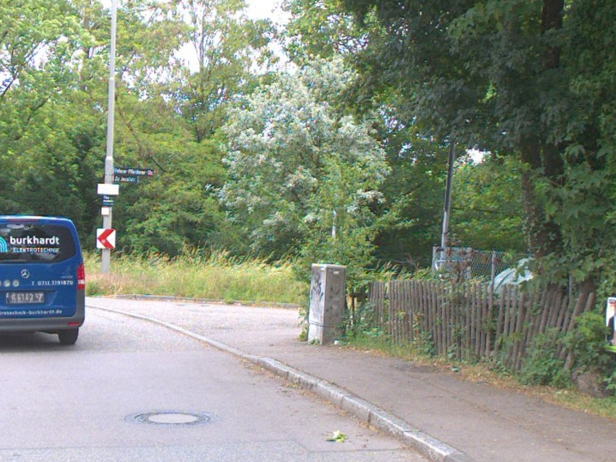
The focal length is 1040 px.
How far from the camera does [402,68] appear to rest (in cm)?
1241

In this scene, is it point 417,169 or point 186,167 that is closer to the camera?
point 417,169

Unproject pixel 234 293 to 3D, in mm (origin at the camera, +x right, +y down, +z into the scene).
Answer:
(-1817, 1482, 25850)

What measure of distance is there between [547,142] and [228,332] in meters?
6.55

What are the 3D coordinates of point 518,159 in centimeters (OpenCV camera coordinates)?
(215, -70, 1111)

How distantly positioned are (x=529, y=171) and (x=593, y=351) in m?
2.76

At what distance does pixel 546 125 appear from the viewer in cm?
1131

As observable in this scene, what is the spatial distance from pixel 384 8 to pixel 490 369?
4.48 metres

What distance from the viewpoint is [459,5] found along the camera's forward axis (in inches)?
463

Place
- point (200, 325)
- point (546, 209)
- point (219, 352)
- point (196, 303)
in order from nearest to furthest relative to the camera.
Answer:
point (546, 209), point (219, 352), point (200, 325), point (196, 303)

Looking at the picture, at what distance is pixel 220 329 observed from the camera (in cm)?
1736

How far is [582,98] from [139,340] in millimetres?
7901

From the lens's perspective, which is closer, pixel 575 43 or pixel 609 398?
pixel 609 398

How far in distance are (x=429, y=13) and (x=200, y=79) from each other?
106 feet

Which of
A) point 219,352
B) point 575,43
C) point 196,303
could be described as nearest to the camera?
point 575,43

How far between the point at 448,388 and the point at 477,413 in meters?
1.34

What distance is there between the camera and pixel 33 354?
1381 cm

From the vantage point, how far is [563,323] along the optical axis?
10992 millimetres

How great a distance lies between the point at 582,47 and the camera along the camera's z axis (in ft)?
35.4

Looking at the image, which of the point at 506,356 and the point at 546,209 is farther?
the point at 546,209

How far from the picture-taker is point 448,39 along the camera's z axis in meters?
12.1

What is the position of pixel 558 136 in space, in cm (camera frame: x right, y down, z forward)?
(292, -105, 1271)

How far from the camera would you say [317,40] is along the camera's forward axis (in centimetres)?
3339
